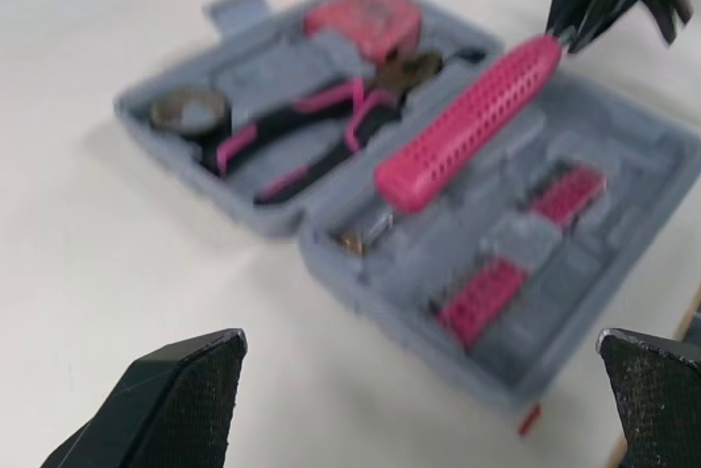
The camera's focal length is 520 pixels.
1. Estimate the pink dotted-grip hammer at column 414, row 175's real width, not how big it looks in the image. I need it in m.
Approximately 0.022m
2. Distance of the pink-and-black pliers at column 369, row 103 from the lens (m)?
Approximately 0.279m
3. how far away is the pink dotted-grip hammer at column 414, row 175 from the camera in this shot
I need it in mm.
Approximately 199mm
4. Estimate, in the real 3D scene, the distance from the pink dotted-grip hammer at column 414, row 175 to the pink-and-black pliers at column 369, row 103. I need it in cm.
Approximately 10.2cm
